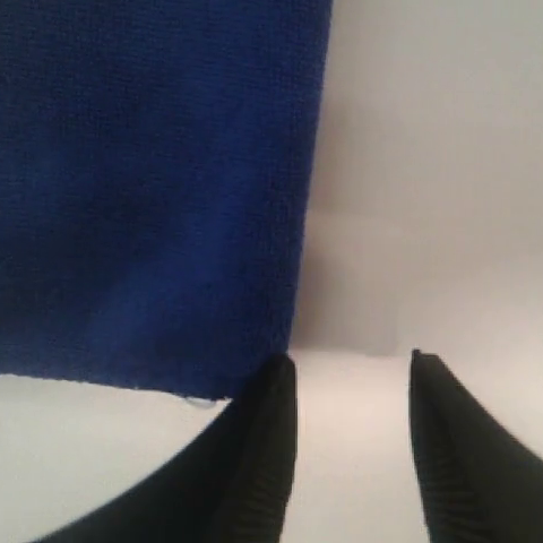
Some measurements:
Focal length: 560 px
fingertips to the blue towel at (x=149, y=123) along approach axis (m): 0.02
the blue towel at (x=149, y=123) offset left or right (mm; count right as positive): -43
